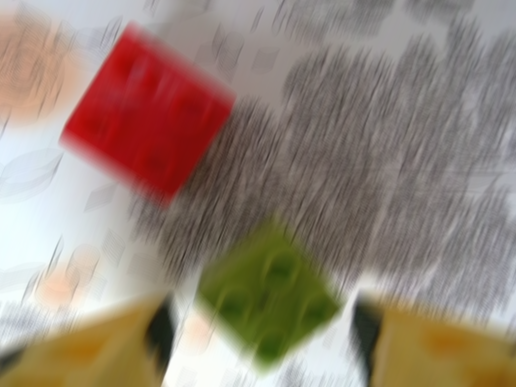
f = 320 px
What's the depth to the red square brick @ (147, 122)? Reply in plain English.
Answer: Roughly 3.0 inches from the viewpoint.
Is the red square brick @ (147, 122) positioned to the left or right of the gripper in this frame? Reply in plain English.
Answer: I'd say left.
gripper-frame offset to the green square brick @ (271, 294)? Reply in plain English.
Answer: 0.1 inches to the right, 0.3 inches up and 0.0 inches back to reach the green square brick @ (271, 294).
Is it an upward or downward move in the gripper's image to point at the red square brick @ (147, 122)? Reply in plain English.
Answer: Shift up.
